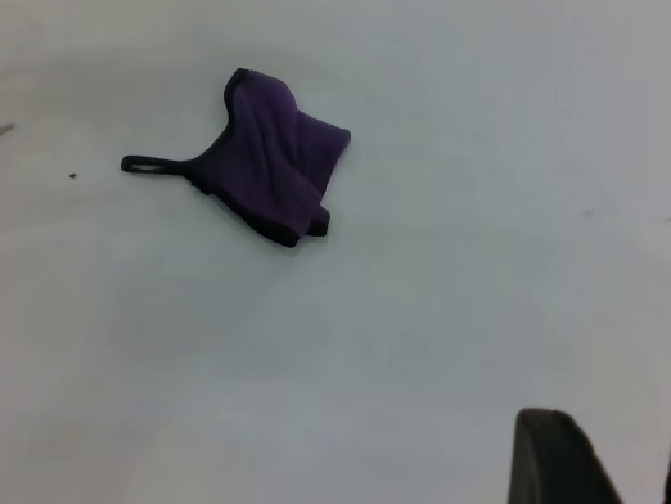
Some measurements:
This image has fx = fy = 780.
(1) How far away from the viewer does the surface at (x=90, y=104) sit? (Unit: inches)
Solution: Approximately 23.5 in.
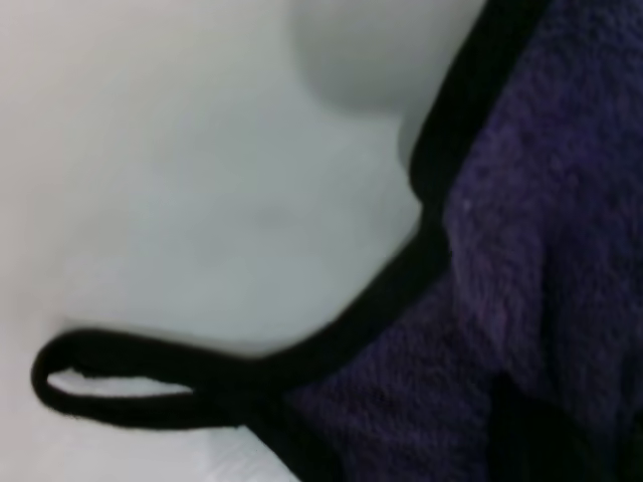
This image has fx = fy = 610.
(2) How far away from the viewer does the surface at (x=54, y=275) sit? (Unit: inches)
Solution: Approximately 5.2 in.
